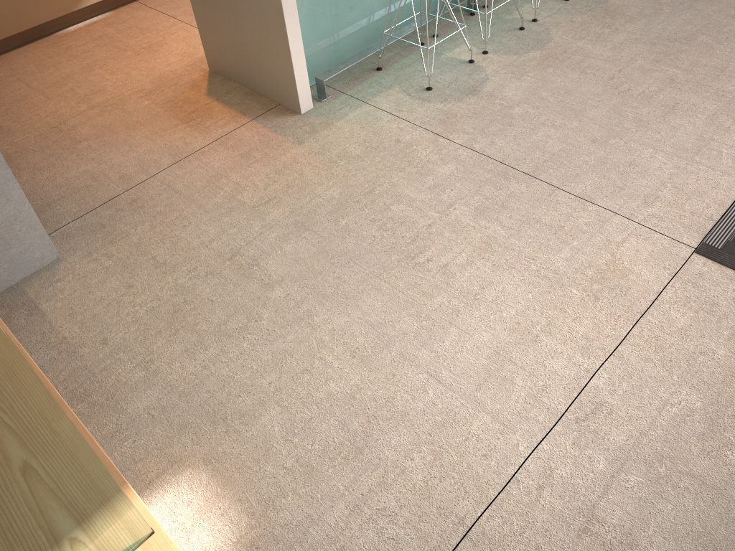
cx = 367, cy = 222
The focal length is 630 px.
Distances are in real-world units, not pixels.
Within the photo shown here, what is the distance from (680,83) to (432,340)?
1963 mm

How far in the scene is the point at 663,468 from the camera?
1689 mm

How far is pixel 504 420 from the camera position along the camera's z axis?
183cm

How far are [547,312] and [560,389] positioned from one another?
0.98 feet

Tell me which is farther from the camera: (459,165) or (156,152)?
(156,152)

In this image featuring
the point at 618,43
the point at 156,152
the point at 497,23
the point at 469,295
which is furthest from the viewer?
the point at 497,23

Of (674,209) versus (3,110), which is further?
(3,110)

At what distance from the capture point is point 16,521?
1.18m

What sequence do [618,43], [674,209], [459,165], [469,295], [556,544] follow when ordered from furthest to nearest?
1. [618,43]
2. [459,165]
3. [674,209]
4. [469,295]
5. [556,544]

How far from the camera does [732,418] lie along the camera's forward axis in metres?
1.78

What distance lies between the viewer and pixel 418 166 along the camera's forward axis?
276cm

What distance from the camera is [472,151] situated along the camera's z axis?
281 centimetres

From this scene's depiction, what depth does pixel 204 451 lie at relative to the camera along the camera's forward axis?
1.84 meters

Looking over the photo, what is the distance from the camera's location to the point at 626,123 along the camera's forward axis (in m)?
2.87

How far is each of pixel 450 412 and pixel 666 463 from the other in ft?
1.93

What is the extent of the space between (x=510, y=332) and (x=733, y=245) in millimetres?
904

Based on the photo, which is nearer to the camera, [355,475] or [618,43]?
[355,475]

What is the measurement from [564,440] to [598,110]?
1729 millimetres

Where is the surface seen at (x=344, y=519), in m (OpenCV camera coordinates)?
(-0.06, 0.78, 1.66)

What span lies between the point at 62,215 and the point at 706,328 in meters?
2.51

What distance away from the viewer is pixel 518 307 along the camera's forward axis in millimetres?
2135

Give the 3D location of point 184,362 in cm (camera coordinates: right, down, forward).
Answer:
(-60, 46, 208)

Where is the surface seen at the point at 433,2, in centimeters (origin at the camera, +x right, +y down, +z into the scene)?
(40, -131, 379)
